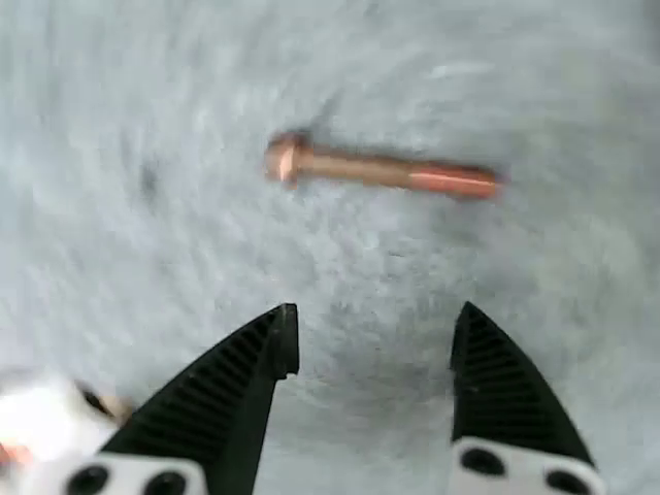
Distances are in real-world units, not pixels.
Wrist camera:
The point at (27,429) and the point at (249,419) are 8.3 in apart.
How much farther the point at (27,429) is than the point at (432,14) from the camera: 4.6 in.
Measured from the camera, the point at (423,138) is 5.8 in away.
